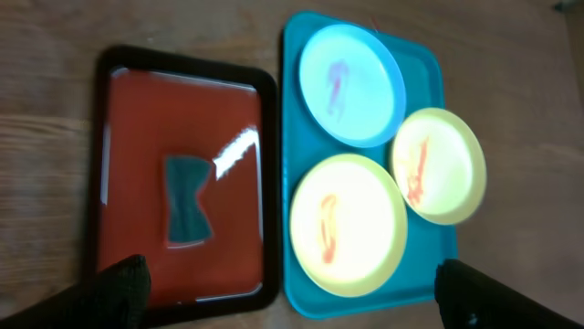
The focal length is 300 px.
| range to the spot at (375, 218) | 43.3 cm |
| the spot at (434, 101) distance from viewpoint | 51.9 cm |
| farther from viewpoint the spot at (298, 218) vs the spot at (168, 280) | The spot at (298, 218) |
